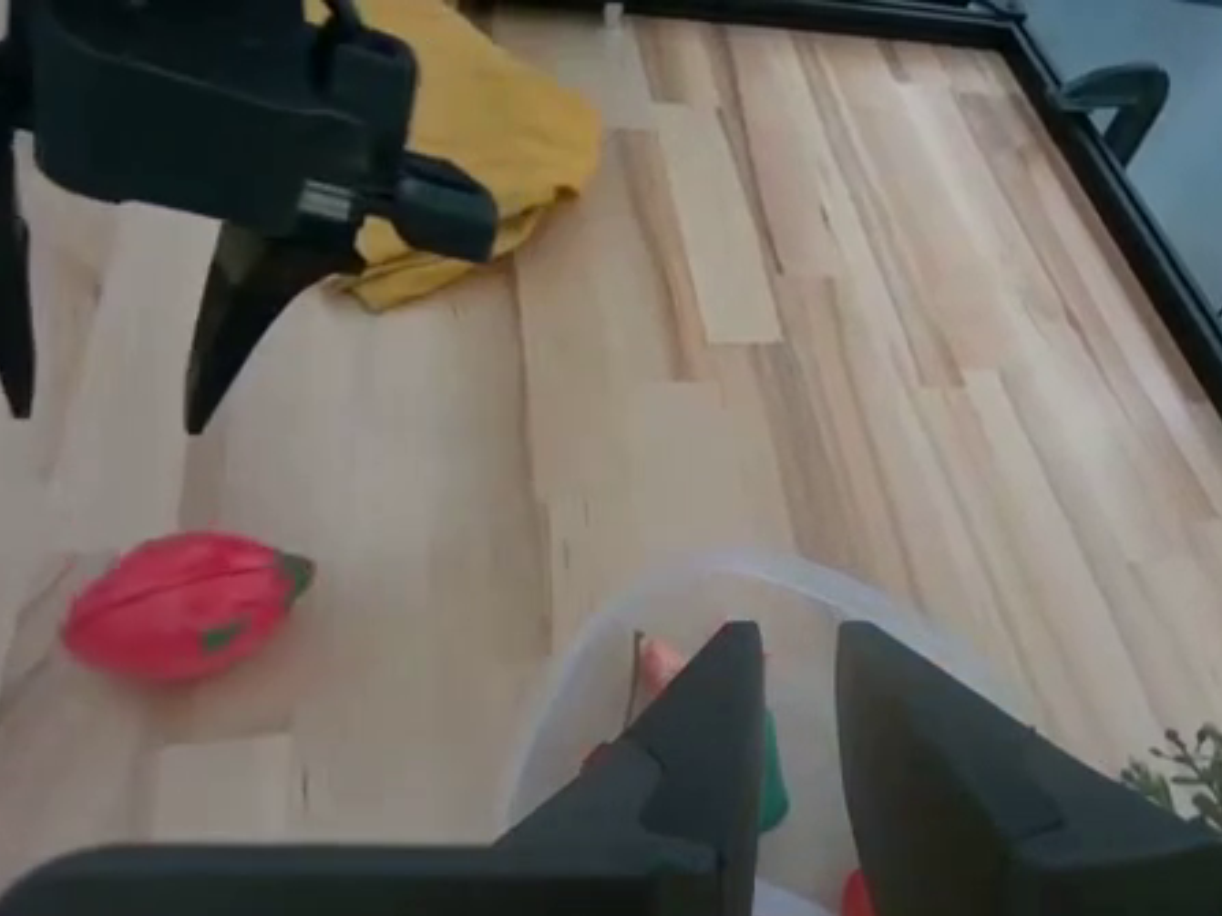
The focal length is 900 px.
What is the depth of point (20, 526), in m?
0.33
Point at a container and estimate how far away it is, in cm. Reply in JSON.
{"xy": [772, 589], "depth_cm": 38.5}
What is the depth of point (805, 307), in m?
0.49
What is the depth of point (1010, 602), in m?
0.41
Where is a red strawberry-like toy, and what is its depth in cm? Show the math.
Location: (195, 597)
Edge pixels: (188, 534), (188, 679)
Apparent size = 679 − 534 = 145 px
Physical size ≈ 4.8 cm
Distance from the camera = focal length × physical size / apparent size = 900 × 4.8 / 145 = 29.8 cm
